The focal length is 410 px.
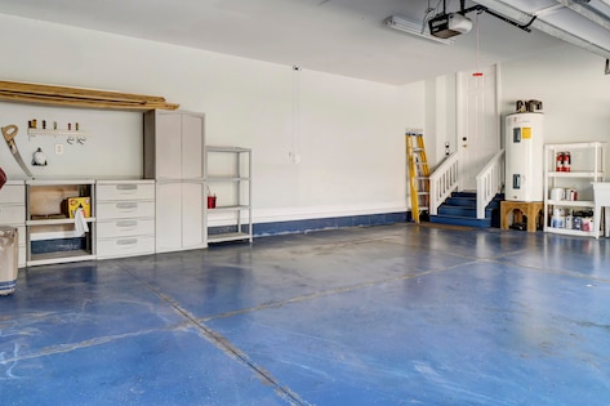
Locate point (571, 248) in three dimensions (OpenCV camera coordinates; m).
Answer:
(3.85, 0.65, 5.93)

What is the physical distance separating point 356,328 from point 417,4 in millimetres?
3680

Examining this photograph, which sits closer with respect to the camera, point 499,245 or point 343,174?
point 499,245

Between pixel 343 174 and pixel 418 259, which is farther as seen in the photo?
pixel 343 174

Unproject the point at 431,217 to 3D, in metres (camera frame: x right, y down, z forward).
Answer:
(2.78, 0.30, 9.08)

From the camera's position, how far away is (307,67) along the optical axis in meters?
7.48

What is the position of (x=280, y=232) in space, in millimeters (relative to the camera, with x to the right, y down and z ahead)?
(-439, 530, 7532)

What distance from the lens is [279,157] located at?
7.40 meters

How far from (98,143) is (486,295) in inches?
201

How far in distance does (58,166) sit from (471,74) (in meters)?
8.29

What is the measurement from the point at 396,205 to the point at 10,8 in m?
7.46

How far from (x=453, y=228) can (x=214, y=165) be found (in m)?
4.68

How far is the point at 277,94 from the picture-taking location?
7286 mm

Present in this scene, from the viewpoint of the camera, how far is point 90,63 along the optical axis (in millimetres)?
5548

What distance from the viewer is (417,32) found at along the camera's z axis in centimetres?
521

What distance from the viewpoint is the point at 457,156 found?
9.38m

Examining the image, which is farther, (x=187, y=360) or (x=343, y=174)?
(x=343, y=174)

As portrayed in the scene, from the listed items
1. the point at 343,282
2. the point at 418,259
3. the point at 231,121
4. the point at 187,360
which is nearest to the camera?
the point at 187,360

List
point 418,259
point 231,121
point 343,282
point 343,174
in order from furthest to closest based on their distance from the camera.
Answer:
point 343,174, point 231,121, point 418,259, point 343,282

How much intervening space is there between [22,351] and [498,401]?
8.92 ft

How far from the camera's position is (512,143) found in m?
7.77

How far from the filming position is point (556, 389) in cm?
210

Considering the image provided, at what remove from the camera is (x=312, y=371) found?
2300mm
